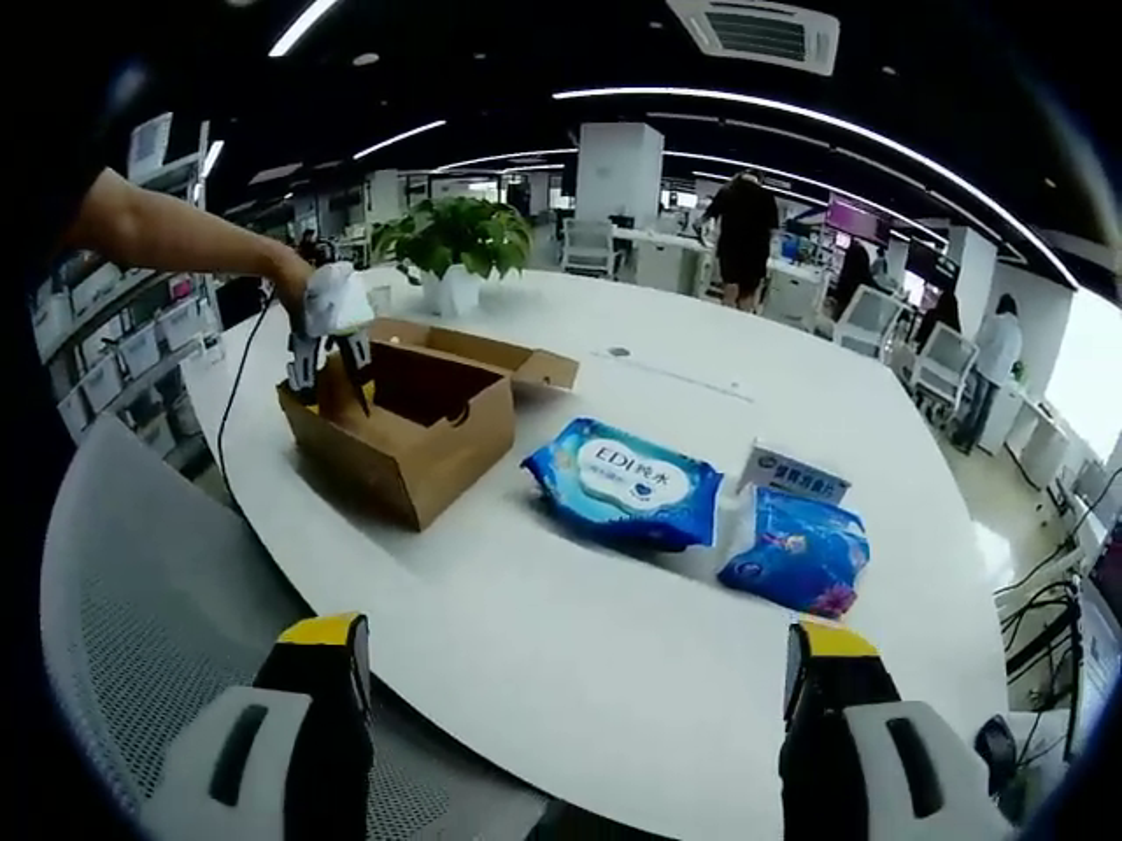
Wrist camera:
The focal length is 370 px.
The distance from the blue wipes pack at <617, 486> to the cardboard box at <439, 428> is 16.4 cm.
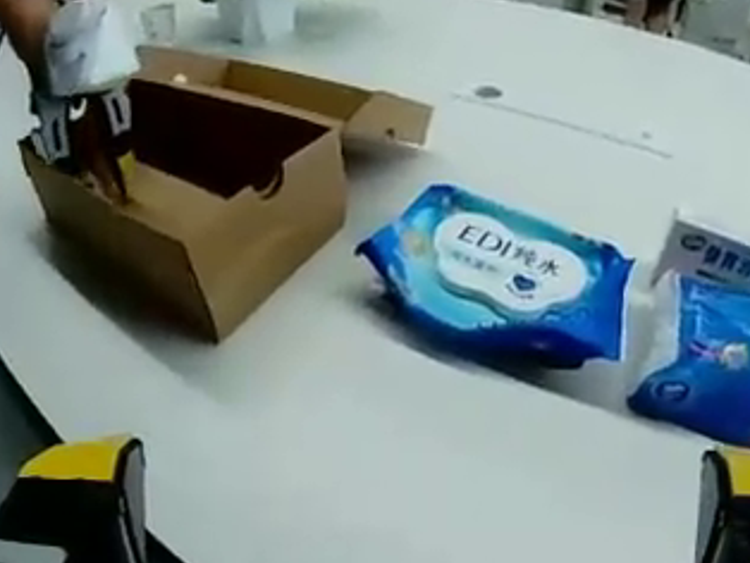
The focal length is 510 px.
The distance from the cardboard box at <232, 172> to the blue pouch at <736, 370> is 43.3 cm.
